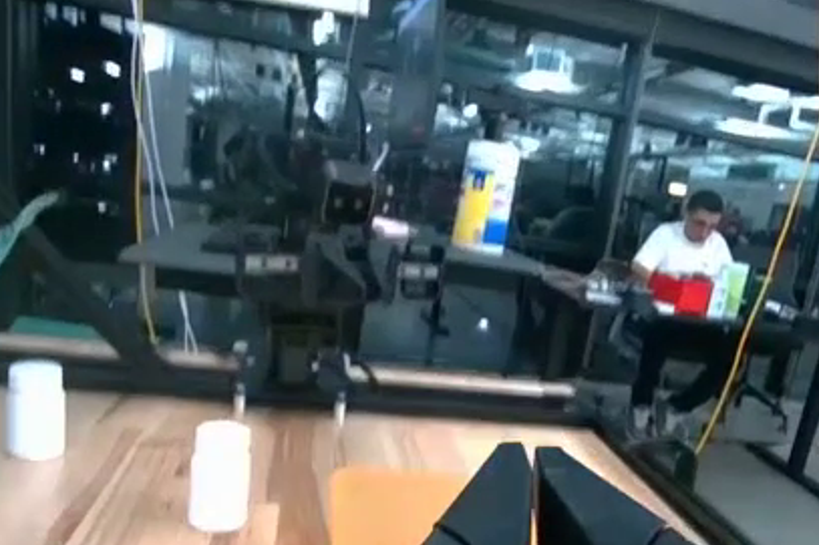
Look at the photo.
### Need depth of the bottle @ (x=37, y=397) from the camera.
Its depth is about 518 mm.

### What is the maximum extent of the bottle @ (x=37, y=397)?
It comes to about 80 mm.

